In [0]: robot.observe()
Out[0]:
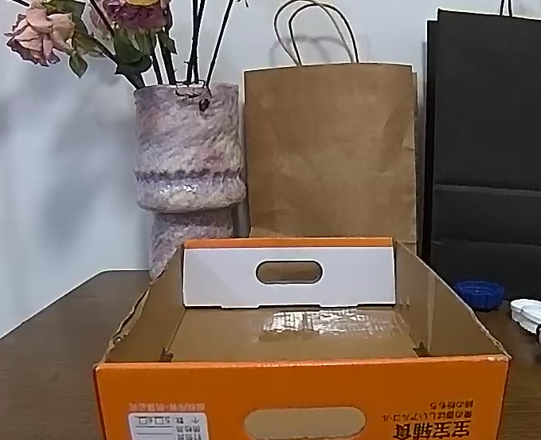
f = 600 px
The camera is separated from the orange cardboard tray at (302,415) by 30.8 cm.
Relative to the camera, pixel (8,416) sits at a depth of 40.1 cm.
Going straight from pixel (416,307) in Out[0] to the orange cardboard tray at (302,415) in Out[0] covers 25.1 cm.
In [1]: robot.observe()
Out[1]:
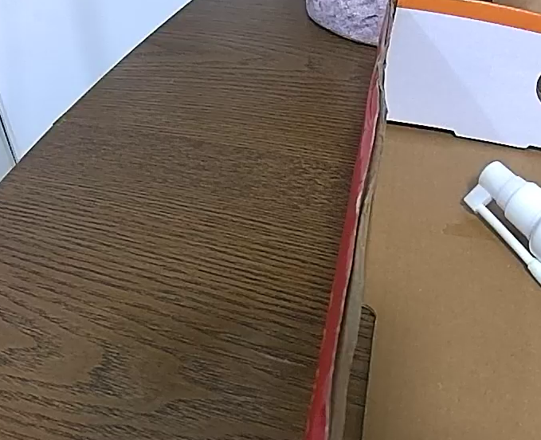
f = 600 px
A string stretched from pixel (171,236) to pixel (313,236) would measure 6.2 cm.
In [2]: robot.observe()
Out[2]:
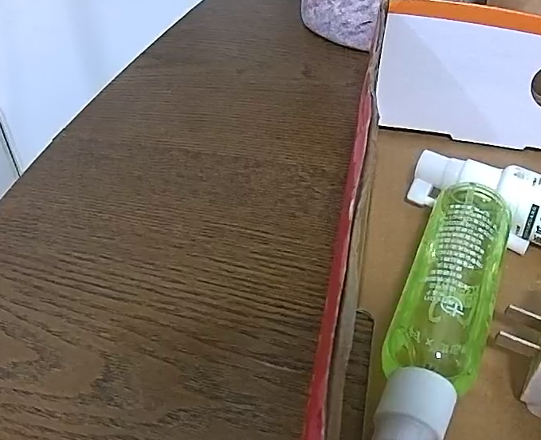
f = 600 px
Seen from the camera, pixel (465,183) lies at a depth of 23.0 cm.
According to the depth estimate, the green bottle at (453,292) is 18.8 cm from the camera.
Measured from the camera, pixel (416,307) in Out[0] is 53.0 cm away.
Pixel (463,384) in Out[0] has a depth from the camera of 30.4 cm.
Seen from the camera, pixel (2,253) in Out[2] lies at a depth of 26.9 cm.
